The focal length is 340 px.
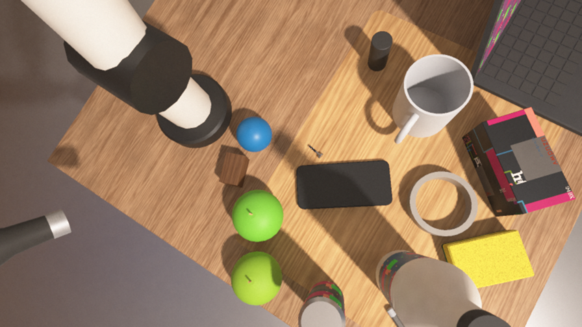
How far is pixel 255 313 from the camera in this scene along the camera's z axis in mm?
1104

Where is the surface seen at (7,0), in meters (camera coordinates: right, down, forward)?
(-1.257, -0.721, 1.508)

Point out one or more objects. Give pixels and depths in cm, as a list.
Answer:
- phone (343, 185): 52.6 cm
- can (323, 307): 37.8 cm
- box (516, 164): 43.3 cm
- cylinder (379, 50): 49.9 cm

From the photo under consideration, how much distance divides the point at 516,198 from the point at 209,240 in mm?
438

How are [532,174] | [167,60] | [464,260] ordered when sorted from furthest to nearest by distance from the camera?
[464,260], [532,174], [167,60]

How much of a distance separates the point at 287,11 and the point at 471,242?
18.83 inches

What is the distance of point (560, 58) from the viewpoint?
0.514m

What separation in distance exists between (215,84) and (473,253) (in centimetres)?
45.9

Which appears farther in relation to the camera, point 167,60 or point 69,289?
point 69,289

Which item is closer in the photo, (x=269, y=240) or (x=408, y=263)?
(x=408, y=263)

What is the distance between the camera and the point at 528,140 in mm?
436

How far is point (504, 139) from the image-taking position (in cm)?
44.1

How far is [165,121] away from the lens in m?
0.561

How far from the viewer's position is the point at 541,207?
16.51 inches

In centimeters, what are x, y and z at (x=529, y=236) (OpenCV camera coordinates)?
(34.0, 10.4, 48.4)

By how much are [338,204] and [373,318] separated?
170 mm

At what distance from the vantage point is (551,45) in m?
0.519

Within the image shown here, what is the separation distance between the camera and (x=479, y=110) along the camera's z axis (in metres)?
0.528
